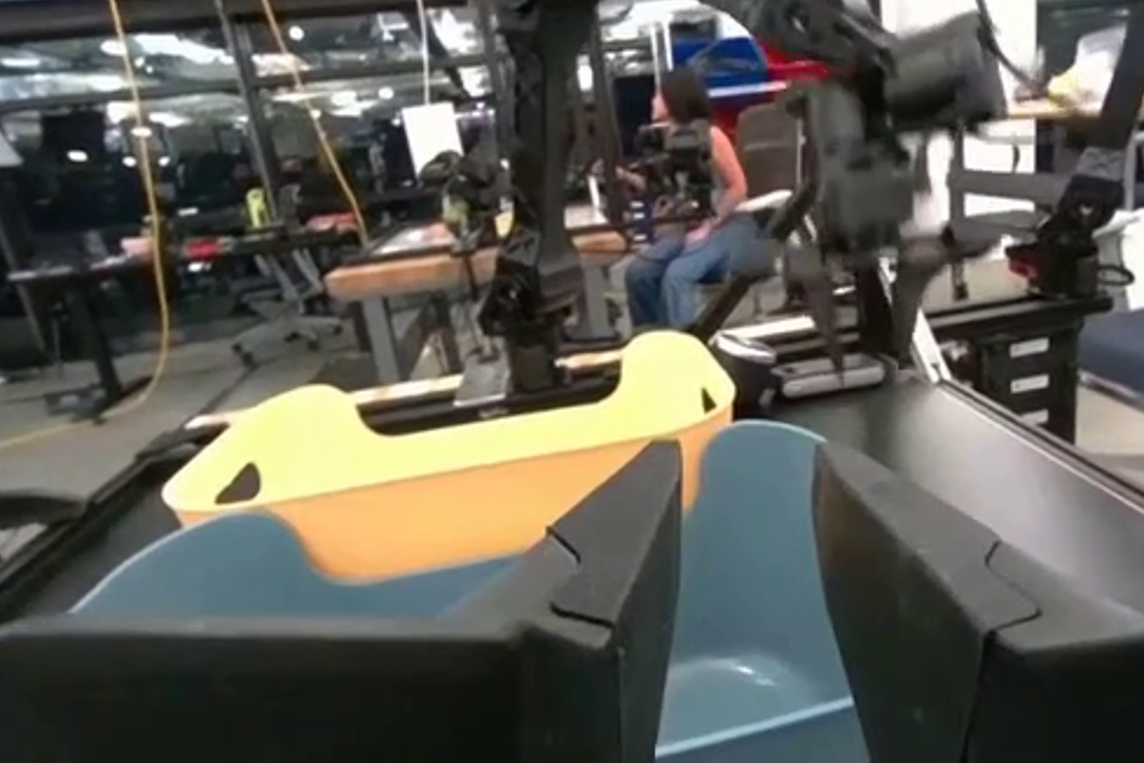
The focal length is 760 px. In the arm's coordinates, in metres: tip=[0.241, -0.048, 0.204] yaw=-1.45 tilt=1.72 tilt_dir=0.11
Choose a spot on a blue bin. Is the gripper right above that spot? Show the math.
Blue bin: at (759, 693)
Where the gripper would land: below the image
Gap right in the image ≈ -0.001 m
Gap up in the image ≈ 0.209 m
Image right, in the arm's axes = (cos(yaw), sin(yaw)) = (cos(-1.45), sin(-1.45)) = (0.121, -0.993)
Image up, in the arm's axes = (-sin(yaw), cos(yaw)) = (0.993, 0.121)
Move = gap right * image right + gap up * image up = -0.001 * (0.121, -0.993) + 0.209 * (0.993, 0.121) = (0.207, 0.026) m
Target = tip + move = (0.241, -0.048) + (0.207, 0.026) = (0.448, -0.022) m
Length of the move = sqrt(0.207^2 + 0.026^2) = 0.209 m
Lined up (within 0.02 m)? 0.209 >= 0.02, so no
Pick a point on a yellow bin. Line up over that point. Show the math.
Yellow bin: at (401, 504)
Where the gripper would land: below the image
Gap right in the image ≈ -0.149 m
Gap up in the image ≈ 0.211 m
Image right, in the arm's axes = (cos(yaw), sin(yaw)) = (cos(-1.45), sin(-1.45)) = (0.121, -0.993)
Image up, in the arm's axes = (-sin(yaw), cos(yaw)) = (0.993, 0.121)
Move = gap right * image right + gap up * image up = -0.149 * (0.121, -0.993) + 0.211 * (0.993, 0.121) = (0.191, 0.173) m
Target = tip + move = (0.241, -0.048) + (0.191, 0.173) = (0.432, 0.125) m
Length of the move = sqrt(0.191^2 + 0.173^2) = 0.258 m
Lined up before moving (within 0.02 m)? 0.258 >= 0.02, so no
